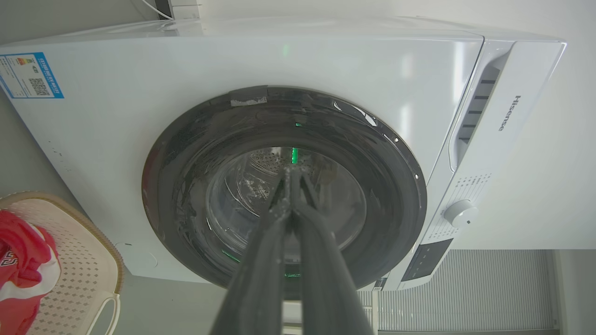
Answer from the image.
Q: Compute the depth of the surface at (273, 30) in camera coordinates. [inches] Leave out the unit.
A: 11.3
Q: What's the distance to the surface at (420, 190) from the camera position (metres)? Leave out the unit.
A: 0.356
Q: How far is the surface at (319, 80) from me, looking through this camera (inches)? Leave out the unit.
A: 11.8
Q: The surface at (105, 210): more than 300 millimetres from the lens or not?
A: yes
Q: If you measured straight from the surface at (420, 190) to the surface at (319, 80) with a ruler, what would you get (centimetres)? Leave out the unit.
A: 23.1
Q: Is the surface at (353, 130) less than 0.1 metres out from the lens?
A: no
